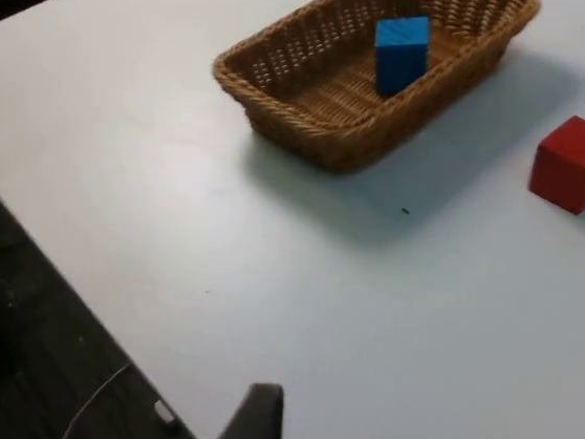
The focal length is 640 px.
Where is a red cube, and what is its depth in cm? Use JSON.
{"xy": [577, 163], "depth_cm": 49.7}
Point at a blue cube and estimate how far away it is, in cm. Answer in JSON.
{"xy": [403, 54], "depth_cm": 61.2}
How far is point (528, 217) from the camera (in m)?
0.532
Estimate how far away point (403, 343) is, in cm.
46.2
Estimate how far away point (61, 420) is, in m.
1.388
